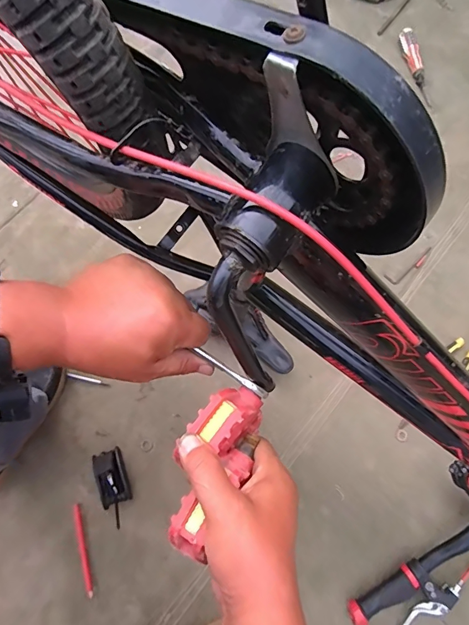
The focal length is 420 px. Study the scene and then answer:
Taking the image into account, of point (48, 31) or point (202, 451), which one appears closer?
point (48, 31)

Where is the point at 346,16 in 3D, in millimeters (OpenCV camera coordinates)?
(255, -673, 950)

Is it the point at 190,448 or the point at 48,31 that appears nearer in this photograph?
the point at 48,31

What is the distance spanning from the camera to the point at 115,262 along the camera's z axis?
32.7 centimetres

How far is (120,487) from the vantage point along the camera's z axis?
2.103ft

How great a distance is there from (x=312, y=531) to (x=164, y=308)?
54.6 centimetres

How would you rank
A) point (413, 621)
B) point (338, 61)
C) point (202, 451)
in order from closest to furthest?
point (338, 61) → point (202, 451) → point (413, 621)

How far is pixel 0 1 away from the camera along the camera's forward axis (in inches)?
8.16

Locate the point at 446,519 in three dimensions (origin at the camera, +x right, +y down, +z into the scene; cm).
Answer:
(32.3, 31.5, 63.7)

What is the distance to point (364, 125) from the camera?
0.716ft

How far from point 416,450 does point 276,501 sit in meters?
0.497

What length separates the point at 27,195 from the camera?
2.748ft

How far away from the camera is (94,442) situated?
2.313 feet

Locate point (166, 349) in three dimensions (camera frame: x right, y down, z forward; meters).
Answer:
(-0.052, 0.028, 0.316)

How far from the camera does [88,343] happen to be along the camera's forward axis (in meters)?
0.288

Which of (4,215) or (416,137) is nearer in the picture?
(416,137)

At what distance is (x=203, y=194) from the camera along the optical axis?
0.267 metres

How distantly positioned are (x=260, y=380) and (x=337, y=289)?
132 mm

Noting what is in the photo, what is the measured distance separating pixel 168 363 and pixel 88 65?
0.680 ft

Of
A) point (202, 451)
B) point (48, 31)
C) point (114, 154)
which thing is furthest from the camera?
point (202, 451)

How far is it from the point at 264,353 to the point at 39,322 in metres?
0.478

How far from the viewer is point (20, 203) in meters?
0.834

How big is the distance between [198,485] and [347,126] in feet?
0.768
